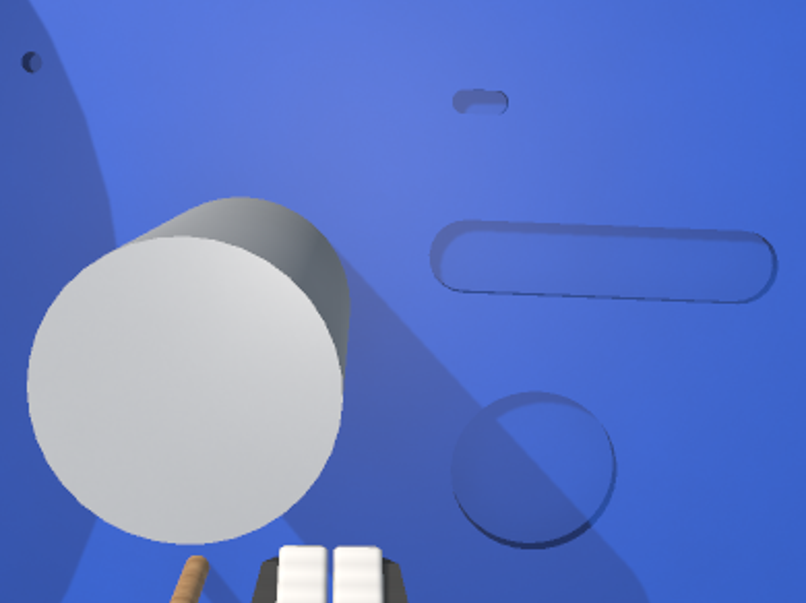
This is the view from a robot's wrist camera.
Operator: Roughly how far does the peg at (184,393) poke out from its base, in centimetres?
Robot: 7.0 centimetres
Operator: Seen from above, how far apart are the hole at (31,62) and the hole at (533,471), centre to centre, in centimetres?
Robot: 14.3 centimetres
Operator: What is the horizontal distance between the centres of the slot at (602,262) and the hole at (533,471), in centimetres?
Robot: 5.0 centimetres
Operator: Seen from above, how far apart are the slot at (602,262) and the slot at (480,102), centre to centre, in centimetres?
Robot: 4.4 centimetres
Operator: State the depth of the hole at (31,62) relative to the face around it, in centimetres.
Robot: 0.5 centimetres
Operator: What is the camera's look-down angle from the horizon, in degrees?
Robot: 79 degrees
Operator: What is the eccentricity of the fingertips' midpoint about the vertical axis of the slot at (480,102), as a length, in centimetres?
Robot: 6.2 centimetres
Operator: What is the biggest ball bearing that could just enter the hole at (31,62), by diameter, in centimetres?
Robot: 0.5 centimetres
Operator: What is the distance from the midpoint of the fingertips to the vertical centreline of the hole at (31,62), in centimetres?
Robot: 9.3 centimetres
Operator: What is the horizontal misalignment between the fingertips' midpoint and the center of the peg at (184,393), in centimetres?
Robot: 2.6 centimetres
